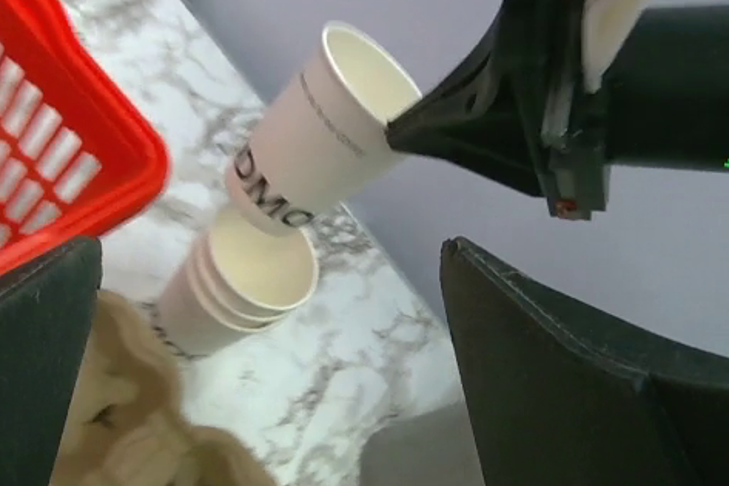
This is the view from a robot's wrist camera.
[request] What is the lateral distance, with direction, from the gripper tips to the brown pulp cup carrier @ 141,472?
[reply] Probably 82 mm to the left.
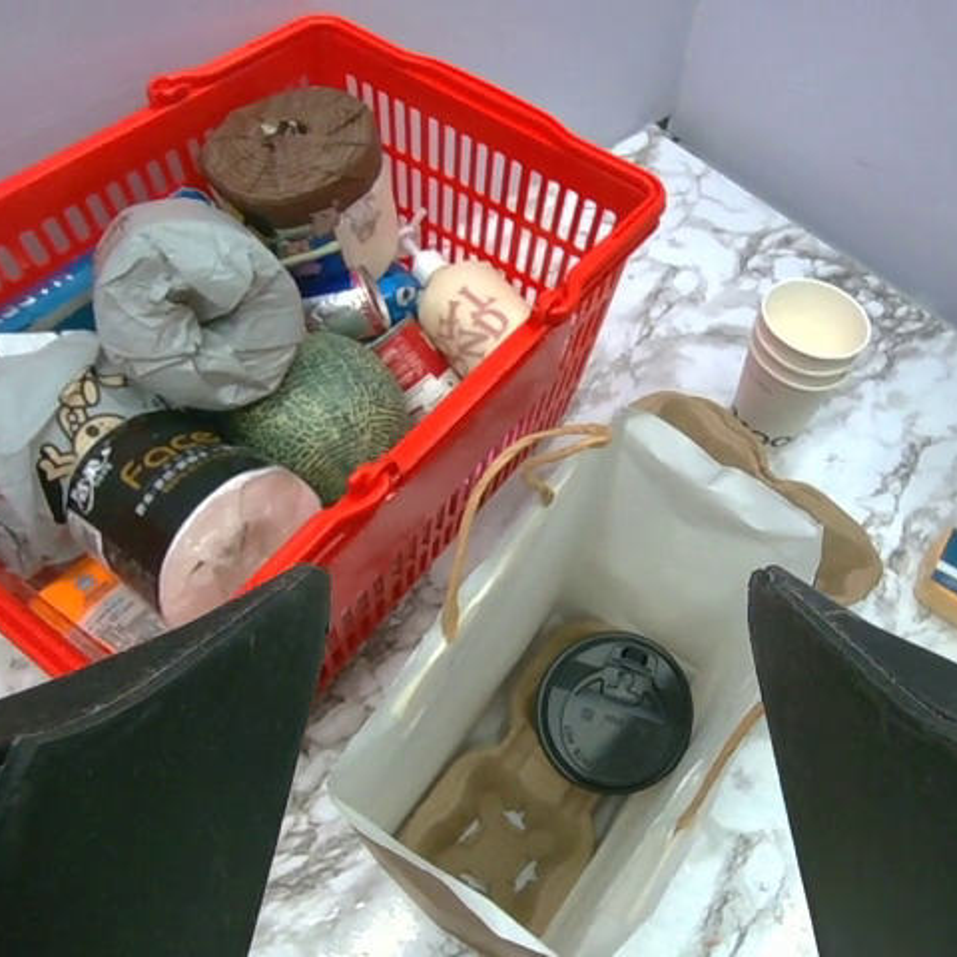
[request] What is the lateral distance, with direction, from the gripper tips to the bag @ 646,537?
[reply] Probably 50 mm to the right.
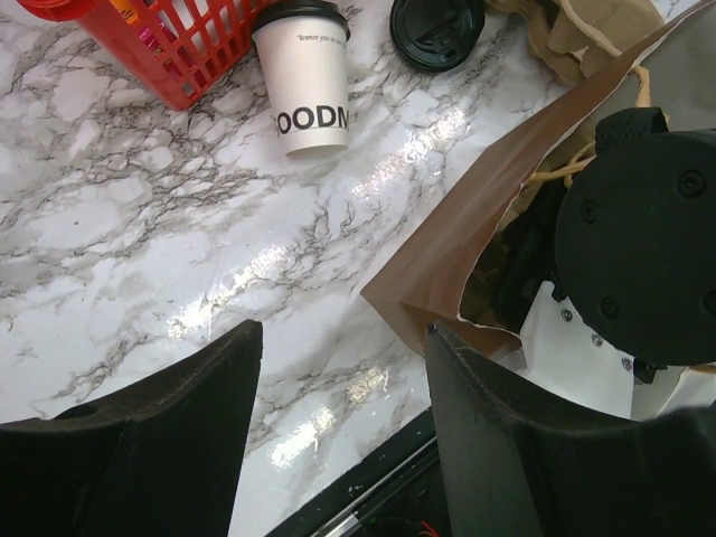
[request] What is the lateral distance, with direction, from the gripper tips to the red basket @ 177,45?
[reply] Probably 129 mm to the left.
